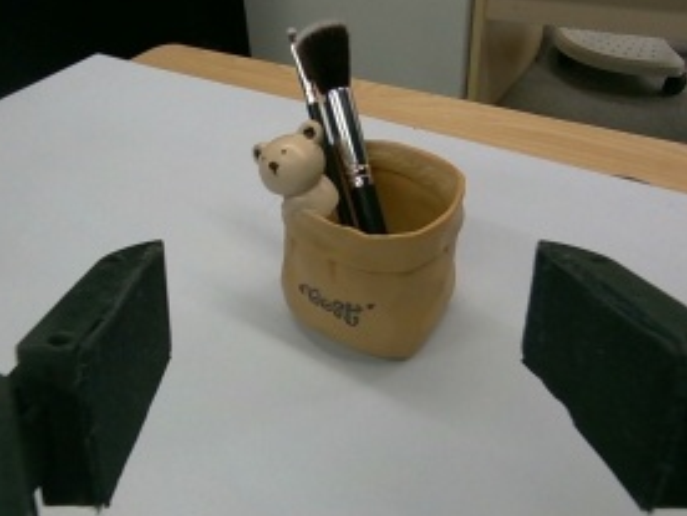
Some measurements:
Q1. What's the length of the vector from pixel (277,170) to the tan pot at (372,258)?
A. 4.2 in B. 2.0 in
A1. B

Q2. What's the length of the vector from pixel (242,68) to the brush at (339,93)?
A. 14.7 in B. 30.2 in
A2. A

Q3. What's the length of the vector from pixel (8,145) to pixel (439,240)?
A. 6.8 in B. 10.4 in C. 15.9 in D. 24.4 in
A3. C

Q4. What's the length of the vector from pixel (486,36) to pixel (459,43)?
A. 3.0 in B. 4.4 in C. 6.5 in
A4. A

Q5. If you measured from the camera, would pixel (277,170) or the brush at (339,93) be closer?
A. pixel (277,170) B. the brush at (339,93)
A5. A

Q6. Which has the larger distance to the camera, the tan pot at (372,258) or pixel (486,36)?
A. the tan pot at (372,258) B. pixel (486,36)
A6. B

